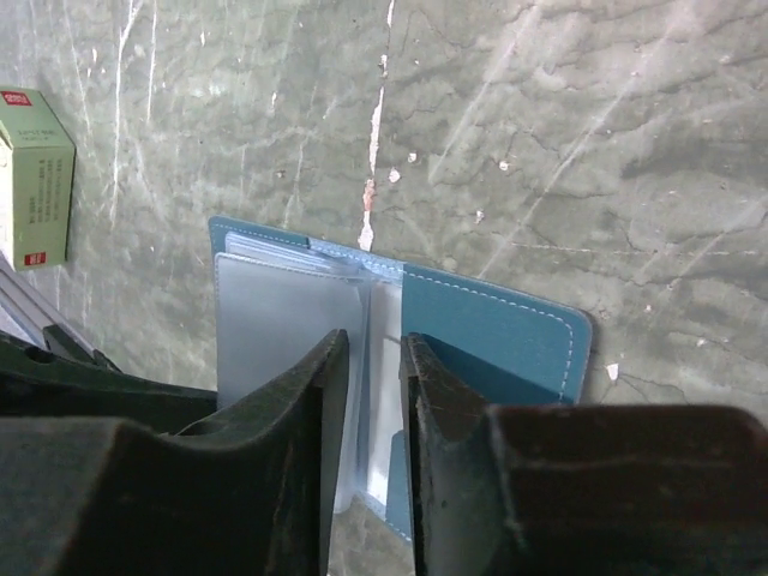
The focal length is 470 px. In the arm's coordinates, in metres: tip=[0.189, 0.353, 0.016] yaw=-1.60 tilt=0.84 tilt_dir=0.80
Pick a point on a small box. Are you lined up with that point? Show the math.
Small box: pixel (36, 144)
Where the gripper would land if lowered straight down: (399, 329)
Offset right in the picture ~ -0.254 m
Offset up in the picture ~ 0.049 m
Picture right, in the arm's axes = (cos(yaw), sin(yaw)) = (cos(-1.60), sin(-1.60)) = (-0.029, -1.000)
Picture up, in the arm's axes = (-sin(yaw), cos(yaw)) = (1.000, -0.029)
Move = offset right * picture right + offset up * picture up = -0.254 * (-0.029, -1.000) + 0.049 * (1.000, -0.029) = (0.056, 0.253) m
Target = tip + move = (0.189, 0.353) + (0.056, 0.253) = (0.245, 0.606) m
Length of the move = sqrt(0.056**2 + 0.253**2) = 0.259 m
Lined up (within 0.02 m)? 0.259 >= 0.02, so no
